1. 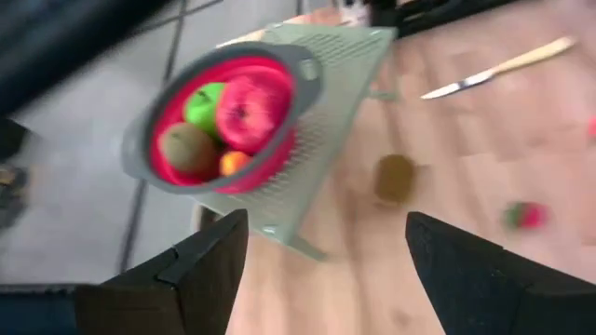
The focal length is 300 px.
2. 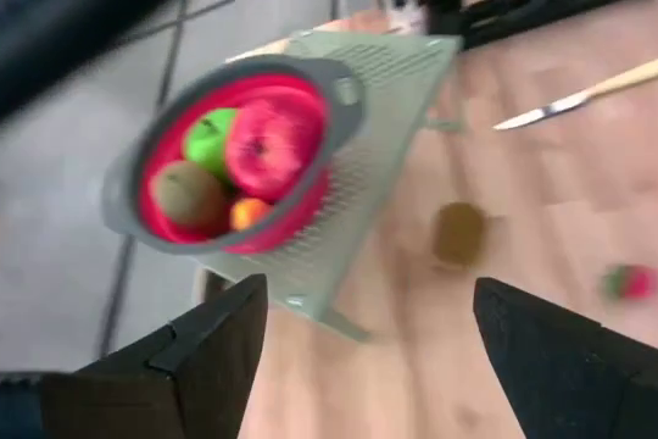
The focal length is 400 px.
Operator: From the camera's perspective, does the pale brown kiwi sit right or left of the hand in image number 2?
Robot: left
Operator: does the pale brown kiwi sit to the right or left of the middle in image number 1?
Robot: left
